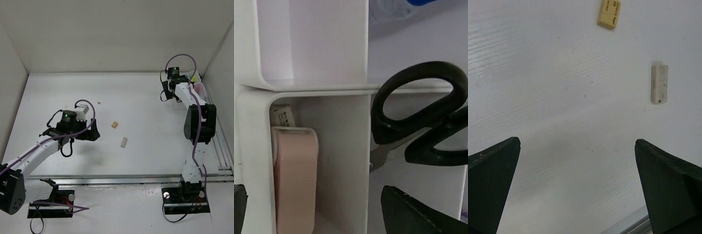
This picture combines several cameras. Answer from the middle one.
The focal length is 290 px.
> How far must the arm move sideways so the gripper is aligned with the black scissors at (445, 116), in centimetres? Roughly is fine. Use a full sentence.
To line the gripper up with the black scissors at (445, 116), it needs to move 6 cm right.
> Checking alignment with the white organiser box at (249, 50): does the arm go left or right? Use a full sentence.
With the gripper as reference, the white organiser box at (249, 50) sits to the left.
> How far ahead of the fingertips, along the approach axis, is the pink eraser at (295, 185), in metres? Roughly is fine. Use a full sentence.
Looking down the gripper's axis, the fingertips are behind the pink eraser at (295, 185) by 0.01 m.
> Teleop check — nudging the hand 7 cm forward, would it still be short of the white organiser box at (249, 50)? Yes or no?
No.
